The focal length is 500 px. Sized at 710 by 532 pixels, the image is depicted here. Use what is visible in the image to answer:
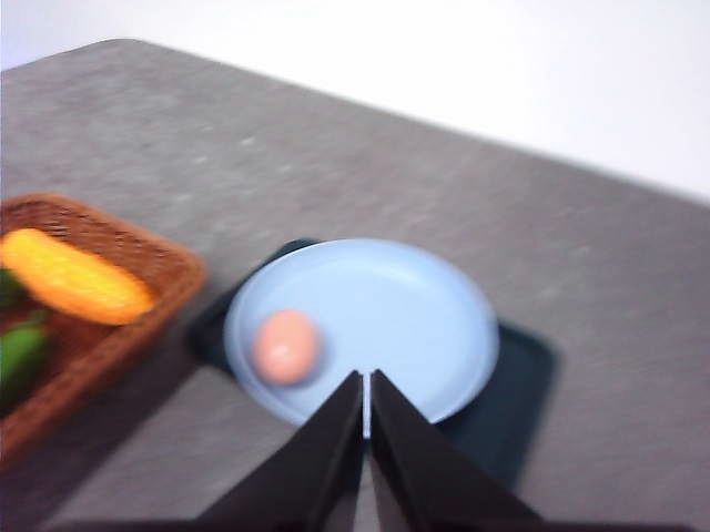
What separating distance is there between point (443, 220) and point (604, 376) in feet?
0.779

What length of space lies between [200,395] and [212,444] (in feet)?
0.138

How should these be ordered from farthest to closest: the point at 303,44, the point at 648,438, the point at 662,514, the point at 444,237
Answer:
the point at 303,44 > the point at 444,237 > the point at 648,438 > the point at 662,514

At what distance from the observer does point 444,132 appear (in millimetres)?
745

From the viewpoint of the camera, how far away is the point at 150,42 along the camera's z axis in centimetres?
90.3

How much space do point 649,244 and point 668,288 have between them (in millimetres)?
76

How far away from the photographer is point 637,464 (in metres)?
0.353

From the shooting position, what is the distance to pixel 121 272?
1.280 feet

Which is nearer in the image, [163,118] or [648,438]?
[648,438]

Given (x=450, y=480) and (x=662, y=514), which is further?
(x=662, y=514)

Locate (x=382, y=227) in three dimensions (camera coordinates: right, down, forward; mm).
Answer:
(19, -41, 548)

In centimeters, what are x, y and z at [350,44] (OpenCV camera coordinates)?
(-2.1, -32.3, 73.8)

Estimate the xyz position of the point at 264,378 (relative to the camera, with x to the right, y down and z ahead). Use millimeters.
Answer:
(-70, 79, 350)

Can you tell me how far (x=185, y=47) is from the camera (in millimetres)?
870

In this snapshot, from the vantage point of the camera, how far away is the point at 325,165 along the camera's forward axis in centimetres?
64.0

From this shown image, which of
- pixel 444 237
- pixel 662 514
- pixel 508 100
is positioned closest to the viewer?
pixel 662 514

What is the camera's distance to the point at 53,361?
0.366m

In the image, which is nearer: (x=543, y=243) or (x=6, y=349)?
(x=6, y=349)

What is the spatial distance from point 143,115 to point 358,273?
1.448 ft

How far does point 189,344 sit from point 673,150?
606 mm

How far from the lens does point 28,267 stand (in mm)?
372

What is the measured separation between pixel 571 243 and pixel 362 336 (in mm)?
287

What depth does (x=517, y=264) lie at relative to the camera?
52.0 cm
